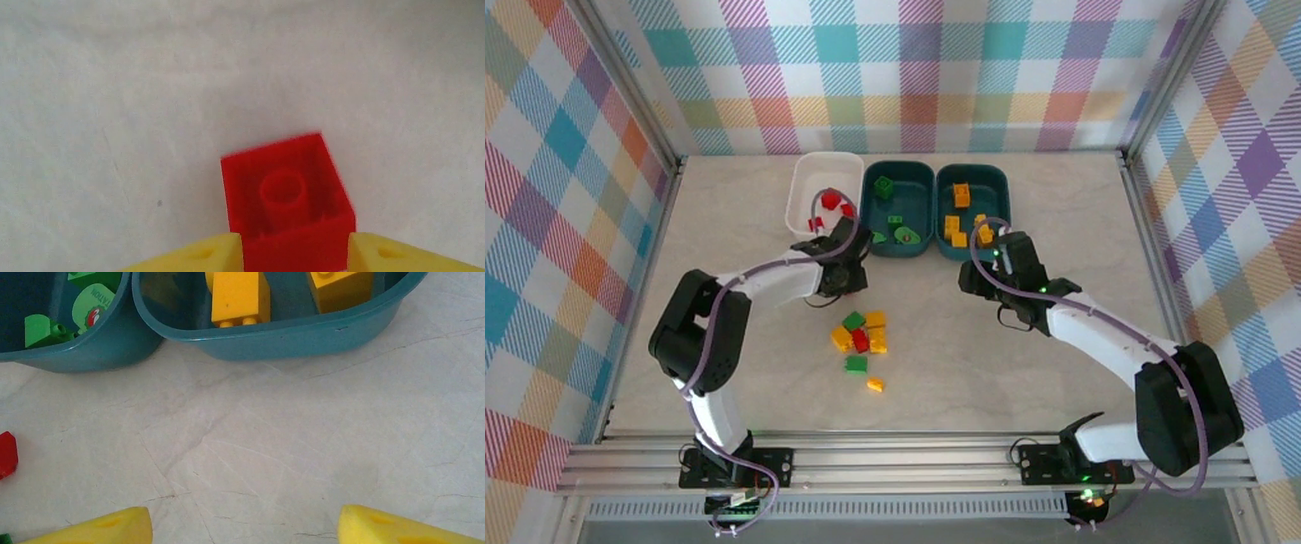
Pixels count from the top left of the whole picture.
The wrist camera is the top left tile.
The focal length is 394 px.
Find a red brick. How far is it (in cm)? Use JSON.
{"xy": [286, 203], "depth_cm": 10.7}
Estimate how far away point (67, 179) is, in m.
0.119
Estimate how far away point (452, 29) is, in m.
0.131
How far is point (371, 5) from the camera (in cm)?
12.8
